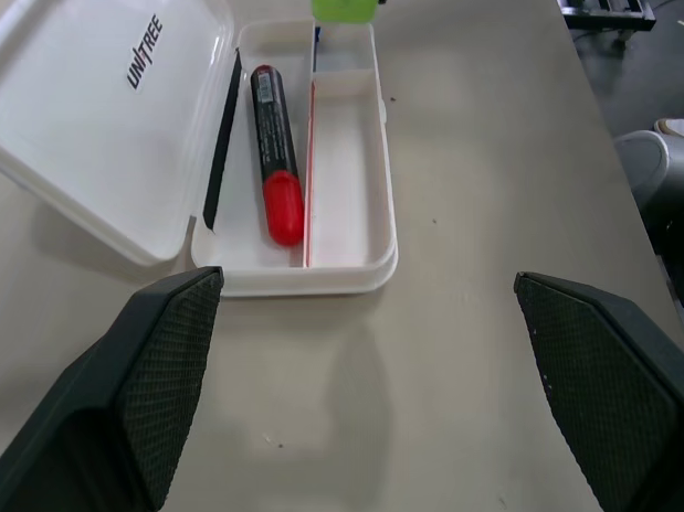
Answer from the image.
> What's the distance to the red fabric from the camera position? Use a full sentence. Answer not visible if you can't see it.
not visible
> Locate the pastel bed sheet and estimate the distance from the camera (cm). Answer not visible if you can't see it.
not visible
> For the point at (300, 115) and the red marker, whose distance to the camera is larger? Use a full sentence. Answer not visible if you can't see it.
Out of the point at (300, 115) and the red marker, the one further from the camera is the point at (300, 115).
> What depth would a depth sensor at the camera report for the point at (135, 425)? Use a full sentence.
Measured from the camera, the point at (135, 425) is 6.2 centimeters away.
